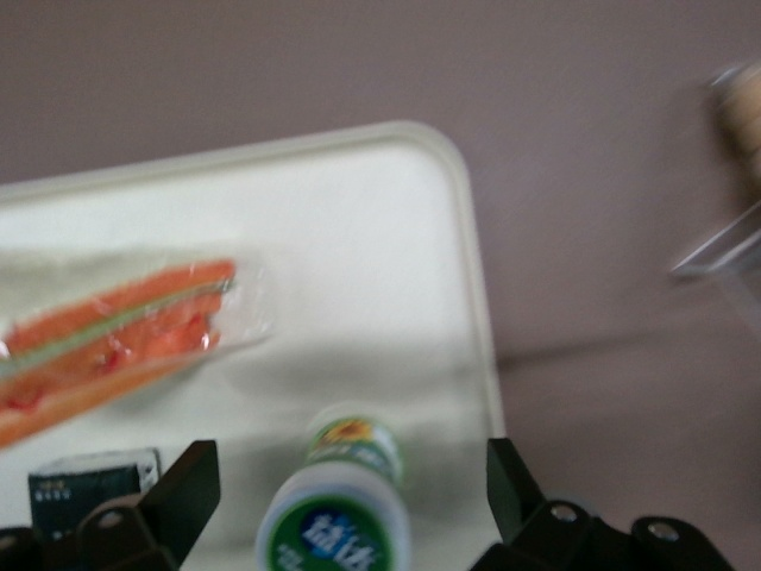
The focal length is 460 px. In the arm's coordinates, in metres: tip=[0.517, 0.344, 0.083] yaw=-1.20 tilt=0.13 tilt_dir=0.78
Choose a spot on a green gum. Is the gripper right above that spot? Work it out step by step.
Green gum: at (339, 506)
Where the gripper would land: (377, 386)
Gap right in the picture ≈ -0.006 m
Gap up in the picture ≈ -0.021 m
Picture right, in the arm's axes = (cos(yaw), sin(yaw)) = (cos(-1.20), sin(-1.20)) = (0.362, -0.932)
Picture up, in the arm's axes = (-sin(yaw), cos(yaw)) = (0.932, 0.362)
Move = gap right * picture right + gap up * picture up = -0.006 * (0.362, -0.932) + (-0.021) * (0.932, 0.362) = (-0.022, -0.002) m
Target = tip + move = (0.517, 0.344) + (-0.022, -0.002) = (0.495, 0.342) m
Length of the move = sqrt((-0.022)^2 + (-0.002)^2) = 0.022 m
Lined up (within 0.02 m)? 0.022 >= 0.02, so no
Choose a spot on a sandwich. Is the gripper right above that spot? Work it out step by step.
Sandwich: at (113, 333)
Where the gripper would land: (377, 386)
Gap right in the picture ≈ -0.099 m
Gap up in the picture ≈ 0.036 m
Picture right, in the arm's axes = (cos(yaw), sin(yaw)) = (cos(-1.20), sin(-1.20)) = (0.362, -0.932)
Picture up, in the arm's axes = (-sin(yaw), cos(yaw)) = (0.932, 0.362)
Move = gap right * picture right + gap up * picture up = -0.099 * (0.362, -0.932) + 0.036 * (0.932, 0.362) = (-0.002, 0.105) m
Target = tip + move = (0.517, 0.344) + (-0.002, 0.105) = (0.515, 0.449) m
Length of the move = sqrt((-0.002)^2 + 0.105^2) = 0.105 m
Lined up (within 0.02 m)? 0.105 >= 0.02, so no
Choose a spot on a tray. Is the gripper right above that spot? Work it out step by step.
Tray: at (392, 250)
Where the gripper would land: (377, 386)
Gap right in the picture ≈ 0.010 m
Gap up in the picture ≈ 0.071 m
Picture right, in the arm's axes = (cos(yaw), sin(yaw)) = (cos(-1.20), sin(-1.20)) = (0.362, -0.932)
Picture up, in the arm's axes = (-sin(yaw), cos(yaw)) = (0.932, 0.362)
Move = gap right * picture right + gap up * picture up = 0.010 * (0.362, -0.932) + 0.071 * (0.932, 0.362) = (0.070, 0.016) m
Target = tip + move = (0.517, 0.344) + (0.070, 0.016) = (0.587, 0.360) m
Length of the move = sqrt(0.070^2 + 0.016^2) = 0.072 m
Lined up (within 0.02 m)? 0.072 >= 0.02, so no
